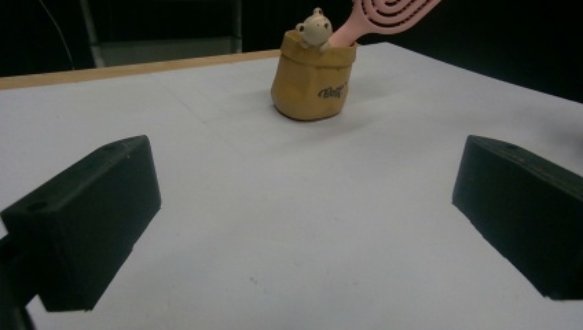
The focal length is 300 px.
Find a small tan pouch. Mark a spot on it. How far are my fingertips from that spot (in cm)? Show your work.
Where the fingertips would meet: pixel (305, 152), depth: about 10.8 cm
Small tan pouch: pixel (312, 76), depth: about 29.0 cm
Ahead = object depth - fingertip depth = 29.0 - 10.8 = 18.2 cm
Right of the fingertips: about 1.5 cm
Down from the fingertips: about -8.2 cm
Total distance = sqrt(ahead^2 + right^2 + down^2) = sqrt(18.2^2 + 1.5^2 + (-8.2)^2) = 20.0 cm
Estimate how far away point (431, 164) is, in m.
0.279
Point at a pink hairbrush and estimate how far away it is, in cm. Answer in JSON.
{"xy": [380, 17], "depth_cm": 28.8}
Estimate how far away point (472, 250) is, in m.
0.195
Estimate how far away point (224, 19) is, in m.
1.760
